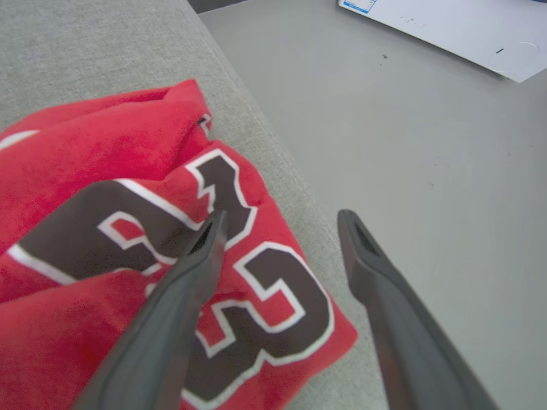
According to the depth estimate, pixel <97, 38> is 15.2 cm from the camera.
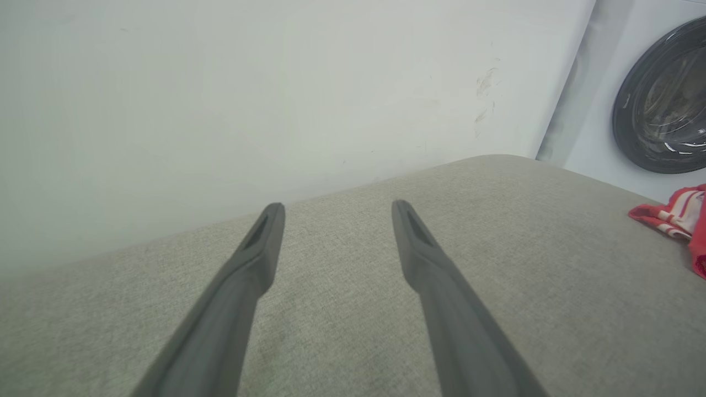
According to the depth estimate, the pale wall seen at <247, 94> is 37.4 cm from the camera.
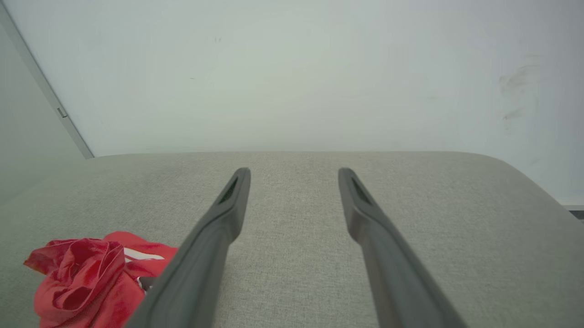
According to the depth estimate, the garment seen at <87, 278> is 20.3 cm from the camera.
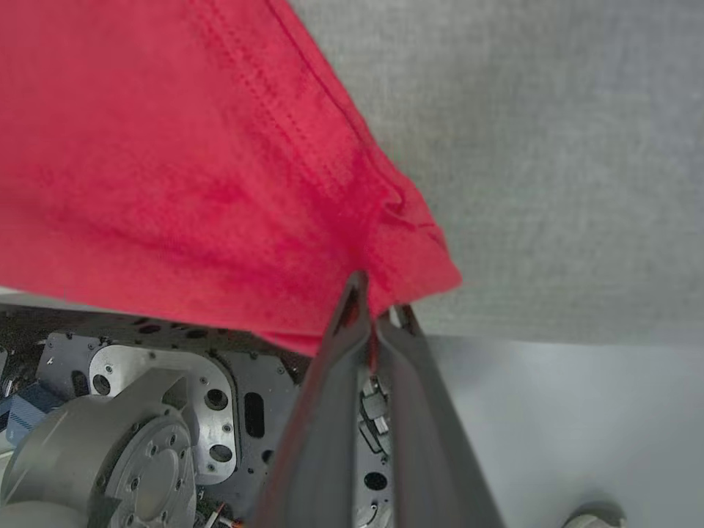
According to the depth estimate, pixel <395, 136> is 10.8 cm from the camera.
